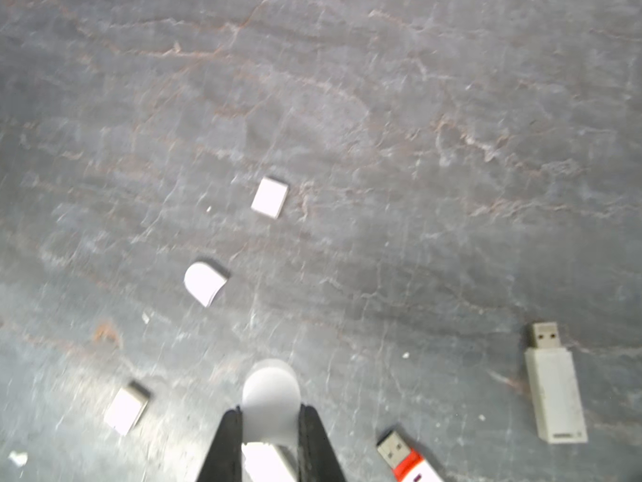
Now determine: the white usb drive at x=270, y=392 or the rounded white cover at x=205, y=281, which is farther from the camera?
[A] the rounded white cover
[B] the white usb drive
A
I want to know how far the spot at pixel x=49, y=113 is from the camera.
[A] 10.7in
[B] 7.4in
B
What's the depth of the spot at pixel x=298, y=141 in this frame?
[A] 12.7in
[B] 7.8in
B
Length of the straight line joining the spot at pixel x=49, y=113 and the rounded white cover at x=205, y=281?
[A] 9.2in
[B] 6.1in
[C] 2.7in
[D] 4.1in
B
